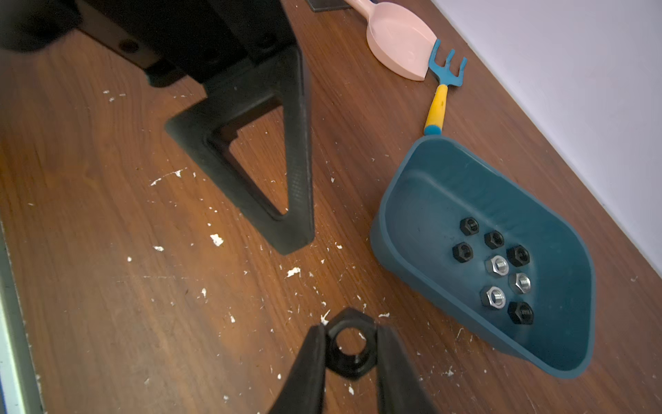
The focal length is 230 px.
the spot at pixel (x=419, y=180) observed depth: 0.327 m
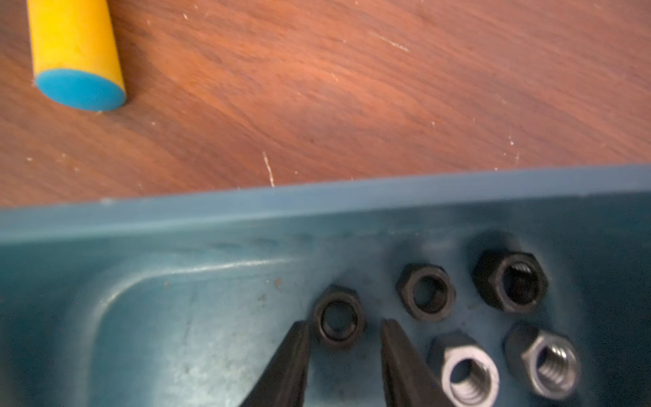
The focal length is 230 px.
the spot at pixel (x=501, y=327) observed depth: 0.106 m
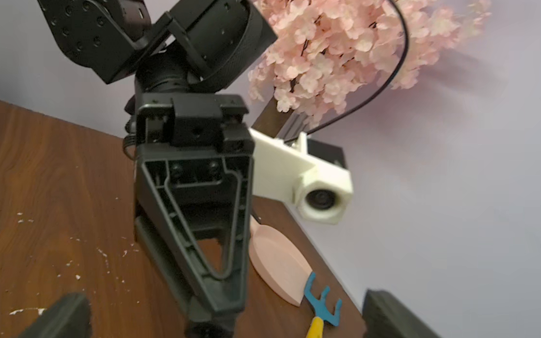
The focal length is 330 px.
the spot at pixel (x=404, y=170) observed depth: 0.735 m
